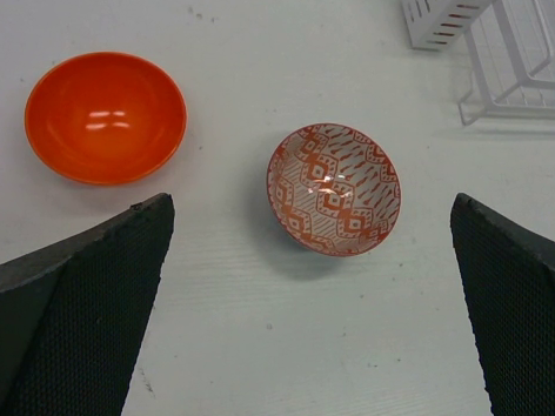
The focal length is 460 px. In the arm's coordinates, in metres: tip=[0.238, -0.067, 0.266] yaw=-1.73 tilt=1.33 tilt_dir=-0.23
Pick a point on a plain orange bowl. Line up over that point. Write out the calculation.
Plain orange bowl: at (106, 111)
Going straight down, the gripper lands at: (222, 320)
Offset right in the image ≈ -0.114 m
Offset up in the image ≈ 0.153 m
Image right, in the arm's axes = (cos(yaw), sin(yaw)) = (cos(-1.73), sin(-1.73)) = (-0.159, -0.987)
Image up, in the arm's axes = (-sin(yaw), cos(yaw)) = (0.987, -0.159)
Move = offset right × image right + offset up × image up = -0.114 × (-0.159, -0.987) + 0.153 × (0.987, -0.159) = (0.169, 0.088) m
Goal = tip + move = (0.238, -0.067) + (0.169, 0.088) = (0.407, 0.021) m
Length of the move = √(0.169² + 0.088²) = 0.191 m
Lined up before the move (within 0.02 m)? 0.191 ≥ 0.02, so no
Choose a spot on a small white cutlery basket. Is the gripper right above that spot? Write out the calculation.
Small white cutlery basket: at (440, 1)
Going straight down, the gripper lands at: (222, 320)
Offset right in the image ≈ 0.185 m
Offset up in the image ≈ 0.318 m
Image right, in the arm's axes = (cos(yaw), sin(yaw)) = (cos(-1.73), sin(-1.73)) = (-0.159, -0.987)
Image up, in the arm's axes = (-sin(yaw), cos(yaw)) = (0.987, -0.159)
Move = offset right × image right + offset up × image up = 0.185 × (-0.159, -0.987) + 0.318 × (0.987, -0.159) = (0.284, -0.233) m
Goal = tip + move = (0.238, -0.067) + (0.284, -0.233) = (0.522, -0.300) m
Length of the move = √(0.284² + (-0.233)²) = 0.367 m
Lined up (within 0.02 m)? 0.367 ≥ 0.02, so no
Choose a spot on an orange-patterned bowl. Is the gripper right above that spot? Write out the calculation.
Orange-patterned bowl: at (333, 187)
Going straight down, the gripper lands at: (222, 320)
Offset right in the image ≈ 0.088 m
Offset up in the image ≈ 0.120 m
Image right, in the arm's axes = (cos(yaw), sin(yaw)) = (cos(-1.73), sin(-1.73)) = (-0.159, -0.987)
Image up, in the arm's axes = (-sin(yaw), cos(yaw)) = (0.987, -0.159)
Move = offset right × image right + offset up × image up = 0.088 × (-0.159, -0.987) + 0.120 × (0.987, -0.159) = (0.104, -0.106) m
Goal = tip + move = (0.238, -0.067) + (0.104, -0.106) = (0.342, -0.173) m
Length of the move = √(0.104² + (-0.106)²) = 0.148 m
Lined up (within 0.02 m)? 0.148 ≥ 0.02, so no
